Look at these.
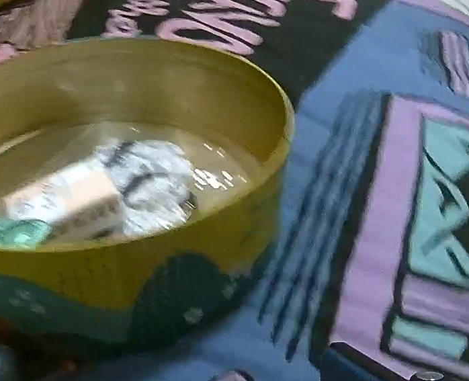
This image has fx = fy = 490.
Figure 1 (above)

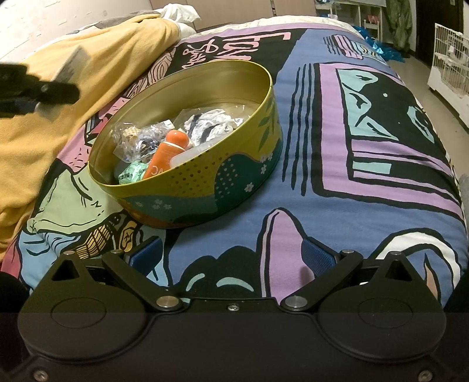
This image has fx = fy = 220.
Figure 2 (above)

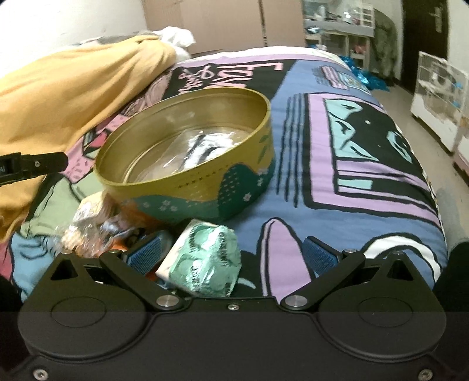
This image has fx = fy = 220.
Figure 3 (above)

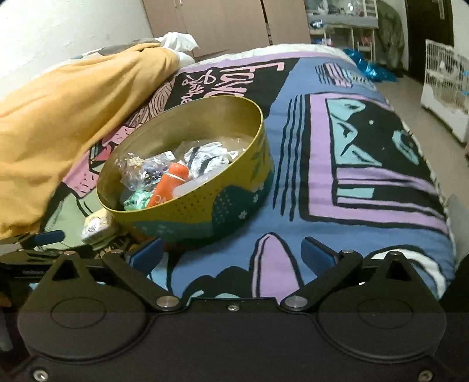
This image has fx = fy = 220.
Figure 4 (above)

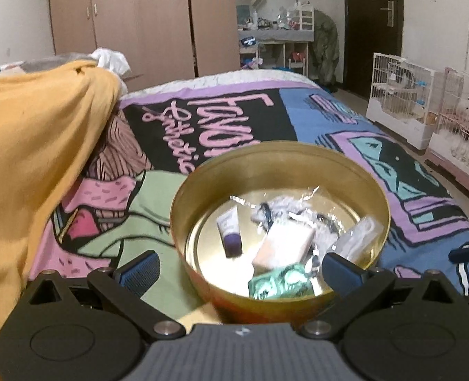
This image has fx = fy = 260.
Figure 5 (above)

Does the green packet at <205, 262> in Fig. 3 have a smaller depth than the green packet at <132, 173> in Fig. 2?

yes

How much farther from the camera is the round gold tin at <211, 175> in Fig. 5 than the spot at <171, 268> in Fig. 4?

14.3 cm

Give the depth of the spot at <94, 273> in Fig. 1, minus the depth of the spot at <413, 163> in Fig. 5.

-24.3 cm

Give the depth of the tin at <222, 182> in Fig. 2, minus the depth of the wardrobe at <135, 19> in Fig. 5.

-140.9 cm

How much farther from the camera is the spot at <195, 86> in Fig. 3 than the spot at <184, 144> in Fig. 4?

19.2 cm

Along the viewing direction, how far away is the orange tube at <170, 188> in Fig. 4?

27.0 cm

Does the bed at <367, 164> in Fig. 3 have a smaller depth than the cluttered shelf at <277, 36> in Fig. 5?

yes

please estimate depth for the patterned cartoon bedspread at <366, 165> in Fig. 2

21.9 cm

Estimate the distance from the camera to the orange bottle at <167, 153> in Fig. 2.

23.8 cm

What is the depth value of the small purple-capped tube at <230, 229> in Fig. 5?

34.9 cm

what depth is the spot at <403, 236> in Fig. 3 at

19.4 cm

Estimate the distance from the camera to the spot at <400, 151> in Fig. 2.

21.6 cm

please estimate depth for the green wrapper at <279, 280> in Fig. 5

26.8 cm

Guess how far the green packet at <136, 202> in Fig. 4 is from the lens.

30.2 cm

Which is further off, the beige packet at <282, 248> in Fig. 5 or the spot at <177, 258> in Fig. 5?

the spot at <177, 258> in Fig. 5

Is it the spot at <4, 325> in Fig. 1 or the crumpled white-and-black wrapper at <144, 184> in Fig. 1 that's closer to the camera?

the spot at <4, 325> in Fig. 1

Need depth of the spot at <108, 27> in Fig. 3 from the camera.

123.3 cm

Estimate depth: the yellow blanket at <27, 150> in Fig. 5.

34.3 cm

